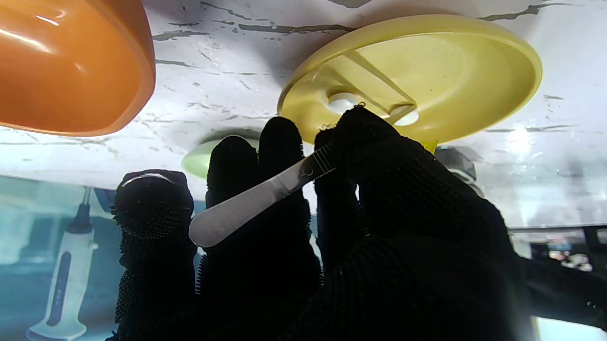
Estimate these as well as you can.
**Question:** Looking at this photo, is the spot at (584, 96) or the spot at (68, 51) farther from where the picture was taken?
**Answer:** the spot at (584, 96)

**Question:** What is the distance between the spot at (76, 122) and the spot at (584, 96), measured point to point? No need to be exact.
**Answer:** 23 centimetres

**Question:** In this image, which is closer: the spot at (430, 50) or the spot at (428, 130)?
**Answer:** the spot at (430, 50)

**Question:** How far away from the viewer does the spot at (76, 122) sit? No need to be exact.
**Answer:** 10 centimetres

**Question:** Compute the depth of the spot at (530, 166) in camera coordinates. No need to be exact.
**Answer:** 24 centimetres

